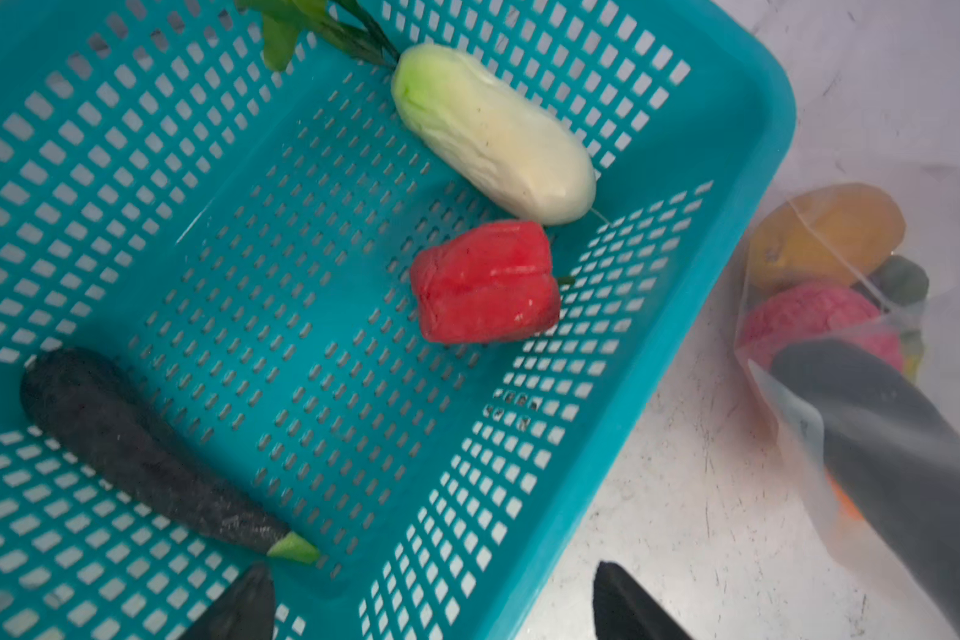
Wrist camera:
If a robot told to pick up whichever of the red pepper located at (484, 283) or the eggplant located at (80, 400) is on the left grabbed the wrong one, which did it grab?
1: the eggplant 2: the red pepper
2: the red pepper
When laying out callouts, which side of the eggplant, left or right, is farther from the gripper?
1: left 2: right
1: left
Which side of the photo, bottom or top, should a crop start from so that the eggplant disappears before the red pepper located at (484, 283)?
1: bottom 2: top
1: bottom
